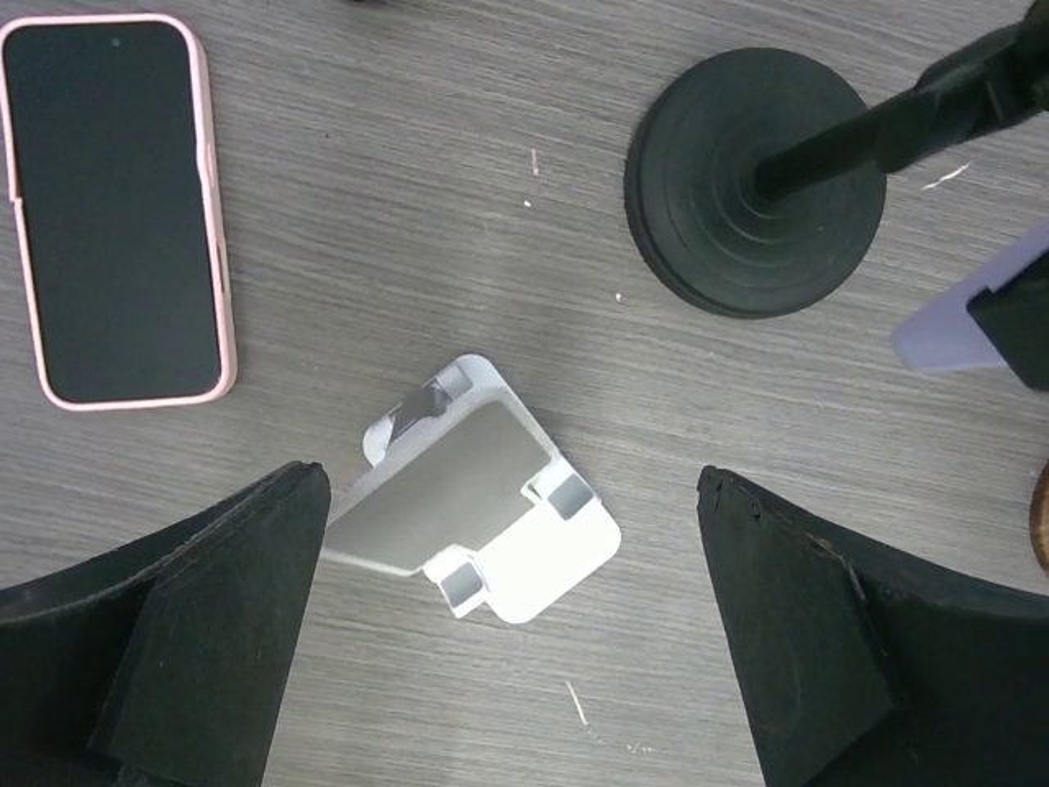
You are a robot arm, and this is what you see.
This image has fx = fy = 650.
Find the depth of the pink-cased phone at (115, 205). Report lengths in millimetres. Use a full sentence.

The distance from the camera to the pink-cased phone at (115, 205) is 249 mm.

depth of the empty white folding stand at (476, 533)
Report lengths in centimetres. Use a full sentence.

Seen from the camera, the empty white folding stand at (476, 533) lies at a depth of 21.8 cm.

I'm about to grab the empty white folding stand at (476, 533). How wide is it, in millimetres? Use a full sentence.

The empty white folding stand at (476, 533) is approximately 66 mm in width.

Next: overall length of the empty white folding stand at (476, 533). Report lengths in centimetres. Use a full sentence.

A ruler laid along the empty white folding stand at (476, 533) would read about 10.9 cm.

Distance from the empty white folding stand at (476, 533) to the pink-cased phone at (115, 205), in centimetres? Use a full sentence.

The pink-cased phone at (115, 205) and the empty white folding stand at (476, 533) are 19.0 cm apart.

